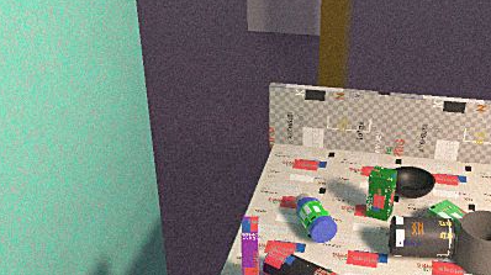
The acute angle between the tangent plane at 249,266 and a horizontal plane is 90°.
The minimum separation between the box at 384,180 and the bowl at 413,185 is 35 millimeters.
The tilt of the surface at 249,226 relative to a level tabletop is 0°.
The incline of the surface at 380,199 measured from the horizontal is 90°.
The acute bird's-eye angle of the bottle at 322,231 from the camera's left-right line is 72°.
